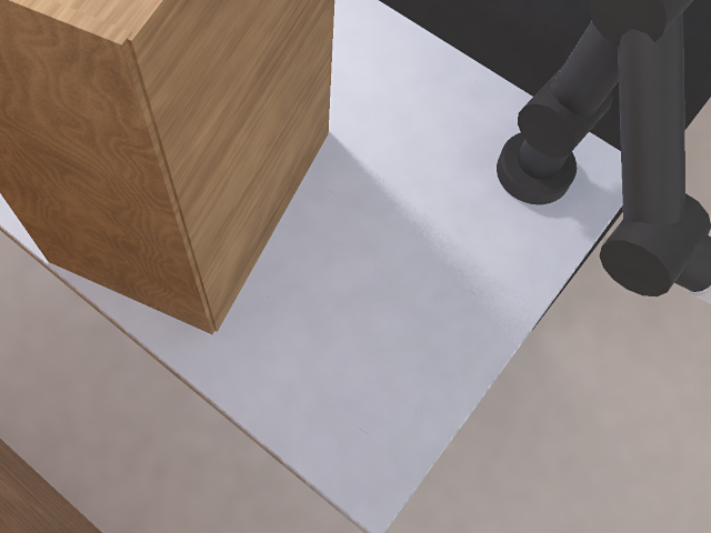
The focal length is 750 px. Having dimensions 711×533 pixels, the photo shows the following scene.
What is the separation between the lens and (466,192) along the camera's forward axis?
108.3 cm

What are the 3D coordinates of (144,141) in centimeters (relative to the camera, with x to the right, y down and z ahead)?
(-16.6, -9.8, 58.6)

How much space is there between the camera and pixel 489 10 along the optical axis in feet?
4.030

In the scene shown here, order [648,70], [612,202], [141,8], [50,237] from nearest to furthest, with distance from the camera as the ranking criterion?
1. [141,8]
2. [648,70]
3. [50,237]
4. [612,202]

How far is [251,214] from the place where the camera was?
903mm

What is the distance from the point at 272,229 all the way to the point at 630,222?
46.4cm

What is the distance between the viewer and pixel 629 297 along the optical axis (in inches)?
77.93

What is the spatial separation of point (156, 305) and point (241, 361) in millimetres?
132

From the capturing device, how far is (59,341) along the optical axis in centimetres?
183.0

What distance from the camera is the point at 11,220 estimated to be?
1.018 metres

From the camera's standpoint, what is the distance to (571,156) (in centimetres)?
108.0

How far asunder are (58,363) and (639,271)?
4.742 ft

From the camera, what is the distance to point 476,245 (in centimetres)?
104.5

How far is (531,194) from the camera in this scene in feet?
3.465

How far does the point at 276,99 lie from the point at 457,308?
1.234 ft

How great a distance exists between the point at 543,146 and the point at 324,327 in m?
0.371

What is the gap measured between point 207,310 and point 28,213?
0.760ft

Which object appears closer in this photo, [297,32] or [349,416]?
[297,32]

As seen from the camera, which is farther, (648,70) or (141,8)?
(648,70)

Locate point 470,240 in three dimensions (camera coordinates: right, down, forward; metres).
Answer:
(0.162, -0.037, 1.049)

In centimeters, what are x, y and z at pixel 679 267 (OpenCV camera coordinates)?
(34.8, 0.1, 80.1)

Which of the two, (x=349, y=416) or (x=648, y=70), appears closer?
(x=648, y=70)

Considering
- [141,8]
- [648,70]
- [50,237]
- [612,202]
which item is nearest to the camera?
[141,8]
